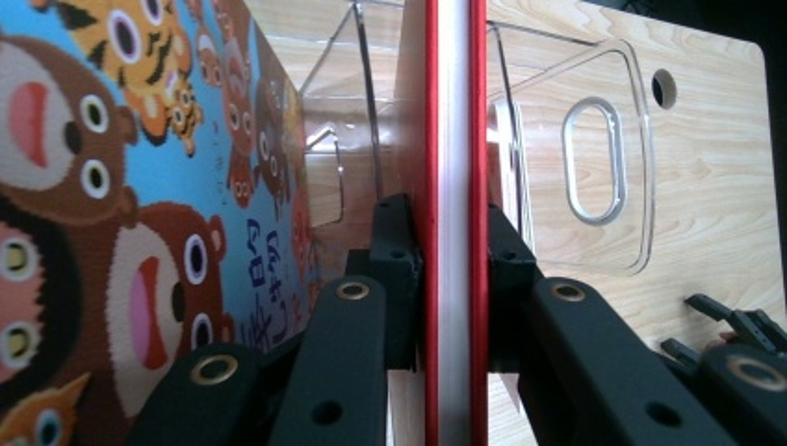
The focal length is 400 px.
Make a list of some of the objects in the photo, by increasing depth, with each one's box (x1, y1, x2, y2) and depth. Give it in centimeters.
- blue cartoon animal book: [0, 0, 317, 444]; 7.7 cm
- clear plastic book holder: [486, 22, 655, 275]; 27.5 cm

